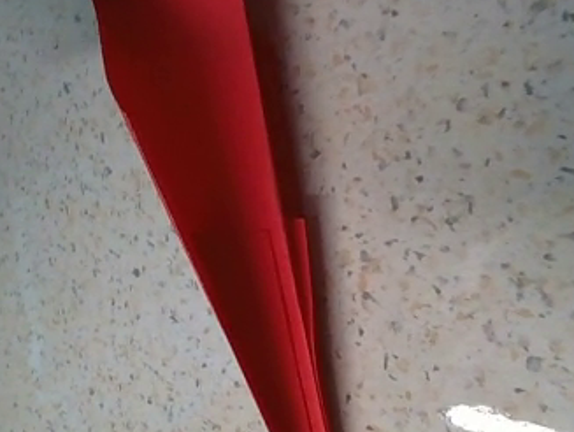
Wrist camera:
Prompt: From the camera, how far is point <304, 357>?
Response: 16.7 cm

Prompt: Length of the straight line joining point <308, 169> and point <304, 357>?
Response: 4.6 cm

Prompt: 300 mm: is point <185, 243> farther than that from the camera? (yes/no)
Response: No

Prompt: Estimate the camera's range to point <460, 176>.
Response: 13.8 cm

